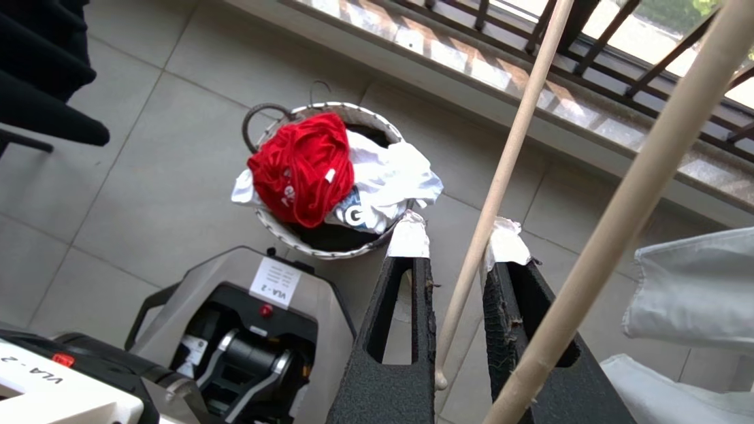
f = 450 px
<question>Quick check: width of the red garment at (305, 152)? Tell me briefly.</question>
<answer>Just about 22 cm.</answer>
